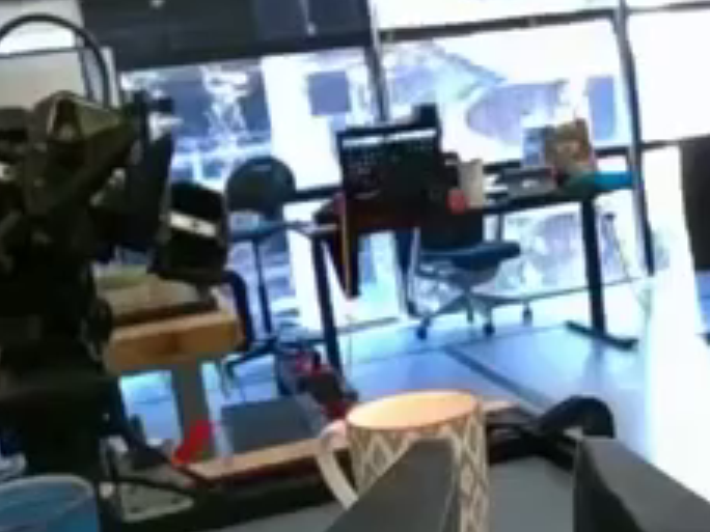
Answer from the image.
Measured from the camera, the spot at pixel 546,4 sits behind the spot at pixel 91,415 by 3.4 m.
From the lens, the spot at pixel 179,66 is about 3.8 m away.
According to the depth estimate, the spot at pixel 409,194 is 3.3 m from the camera.
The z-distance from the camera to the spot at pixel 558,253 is 3.8 m.
